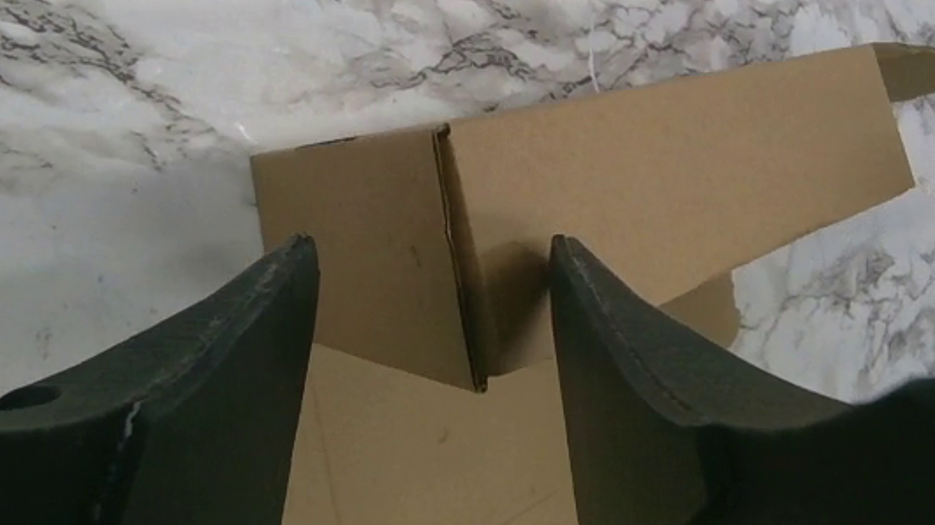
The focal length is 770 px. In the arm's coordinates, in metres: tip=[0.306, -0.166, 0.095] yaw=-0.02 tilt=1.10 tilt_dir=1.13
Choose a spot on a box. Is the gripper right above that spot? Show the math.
Box: at (692, 168)
Spot straight below the gripper: (431, 251)
Gap right in the picture ≈ 0.067 m
Gap up in the picture ≈ 0.018 m
Picture right, in the arm's axes = (cos(yaw), sin(yaw)) = (cos(-0.02), sin(-0.02)) = (1.000, -0.020)
Picture up, in the arm's axes = (-sin(yaw), cos(yaw)) = (0.020, 1.000)
Move = gap right · picture right + gap up · picture up = 0.067 · (1.000, -0.020) + 0.018 · (0.020, 1.000) = (0.067, 0.017) m
Goal = tip + move = (0.306, -0.166) + (0.067, 0.017) = (0.373, -0.149) m
Length of the move = √(0.067² + 0.017²) = 0.069 m
Lined up (within 0.02 m)? 0.069 ≥ 0.02, so no
